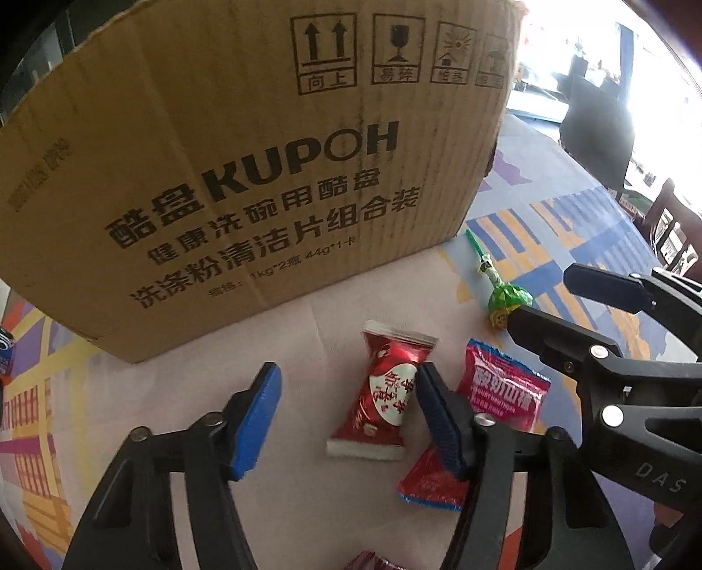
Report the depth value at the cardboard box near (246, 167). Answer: The camera is 6.8cm from the cardboard box near (246, 167).
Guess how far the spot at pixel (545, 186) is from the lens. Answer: The depth is 19.8cm.
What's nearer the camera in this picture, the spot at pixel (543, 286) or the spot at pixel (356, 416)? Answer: The spot at pixel (356, 416) is nearer the lens.
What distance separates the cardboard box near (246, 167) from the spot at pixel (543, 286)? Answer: Straight line: 18.0cm.
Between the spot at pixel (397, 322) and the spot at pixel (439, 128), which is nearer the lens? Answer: The spot at pixel (439, 128) sits closer.
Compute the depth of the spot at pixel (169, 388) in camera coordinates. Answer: Close to 12.3cm.
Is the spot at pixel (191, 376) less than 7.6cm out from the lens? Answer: No.
